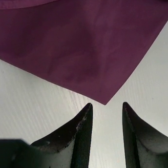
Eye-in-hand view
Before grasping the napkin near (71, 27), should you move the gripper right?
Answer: no
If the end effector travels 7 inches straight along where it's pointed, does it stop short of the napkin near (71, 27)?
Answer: no
